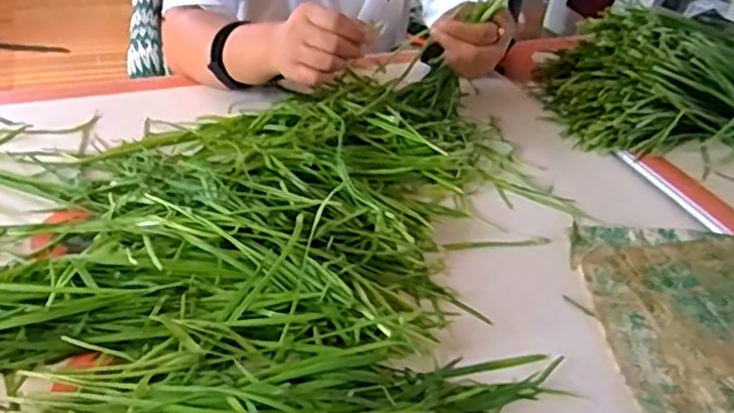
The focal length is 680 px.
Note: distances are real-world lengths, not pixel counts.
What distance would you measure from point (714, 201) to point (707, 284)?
15.3 centimetres

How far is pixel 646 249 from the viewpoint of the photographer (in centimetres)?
66.1

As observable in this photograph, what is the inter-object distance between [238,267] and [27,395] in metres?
0.18

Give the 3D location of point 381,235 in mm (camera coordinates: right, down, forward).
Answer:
(11, 26, 606)

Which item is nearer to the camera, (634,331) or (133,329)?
(133,329)

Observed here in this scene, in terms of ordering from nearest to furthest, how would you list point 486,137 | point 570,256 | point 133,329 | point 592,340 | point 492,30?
point 133,329, point 592,340, point 570,256, point 492,30, point 486,137

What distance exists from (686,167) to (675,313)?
0.26 m

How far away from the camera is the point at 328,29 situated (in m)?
0.65

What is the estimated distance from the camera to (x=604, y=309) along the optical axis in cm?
60.0

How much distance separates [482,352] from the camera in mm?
544

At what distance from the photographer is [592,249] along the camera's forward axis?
2.164ft

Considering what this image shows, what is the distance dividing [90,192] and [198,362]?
0.804 ft

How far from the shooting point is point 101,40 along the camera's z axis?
2526mm

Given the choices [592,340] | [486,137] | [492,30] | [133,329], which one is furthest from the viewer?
[486,137]

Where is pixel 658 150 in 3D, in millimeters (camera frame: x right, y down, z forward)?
(321, -60, 811)

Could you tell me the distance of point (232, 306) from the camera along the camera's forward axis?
1.647 ft

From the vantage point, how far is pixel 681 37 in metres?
0.81

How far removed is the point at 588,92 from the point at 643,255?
25.0 cm

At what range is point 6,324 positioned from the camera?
1.559ft

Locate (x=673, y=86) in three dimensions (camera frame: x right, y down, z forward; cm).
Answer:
(33.2, -13.0, 80.8)

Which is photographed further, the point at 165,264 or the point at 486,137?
the point at 486,137

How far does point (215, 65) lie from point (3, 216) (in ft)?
0.99

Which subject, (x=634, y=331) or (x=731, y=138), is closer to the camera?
(x=634, y=331)
